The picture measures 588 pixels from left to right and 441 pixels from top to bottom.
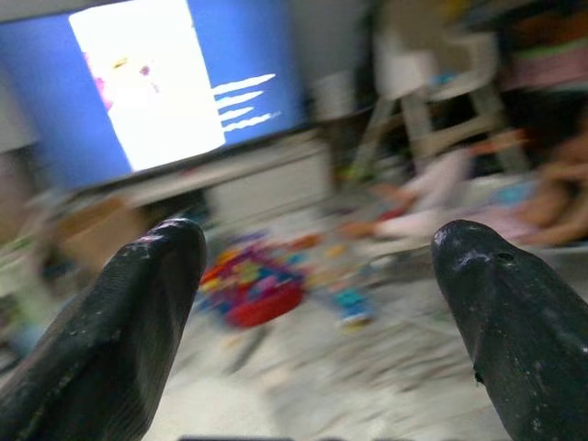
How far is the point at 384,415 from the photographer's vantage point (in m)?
0.862

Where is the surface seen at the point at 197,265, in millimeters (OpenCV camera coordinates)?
(-25, 12, 95)

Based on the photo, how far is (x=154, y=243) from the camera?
3.06 inches

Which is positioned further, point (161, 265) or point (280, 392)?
point (280, 392)

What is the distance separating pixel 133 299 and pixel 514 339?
6.8 centimetres

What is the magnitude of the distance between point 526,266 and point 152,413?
8.0cm

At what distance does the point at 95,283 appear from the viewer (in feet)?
0.219

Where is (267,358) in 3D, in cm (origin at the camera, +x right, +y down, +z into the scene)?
(-7.7, 39.0, 105.1)

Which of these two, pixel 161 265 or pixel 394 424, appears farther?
pixel 394 424

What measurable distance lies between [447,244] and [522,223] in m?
1.059

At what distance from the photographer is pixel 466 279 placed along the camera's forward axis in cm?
8.3

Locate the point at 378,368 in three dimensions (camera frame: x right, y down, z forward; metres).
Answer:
(0.218, 0.384, 0.961)

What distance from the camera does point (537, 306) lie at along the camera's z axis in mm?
64

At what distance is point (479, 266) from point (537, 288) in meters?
0.014

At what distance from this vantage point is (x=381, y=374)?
948 mm

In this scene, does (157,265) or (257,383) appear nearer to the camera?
(157,265)

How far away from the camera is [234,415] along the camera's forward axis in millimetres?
925

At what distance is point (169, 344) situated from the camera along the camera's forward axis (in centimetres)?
7.7

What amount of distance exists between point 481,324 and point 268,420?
3.116ft

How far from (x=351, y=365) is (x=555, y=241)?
1.950 ft

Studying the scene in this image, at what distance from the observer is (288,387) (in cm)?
96.4
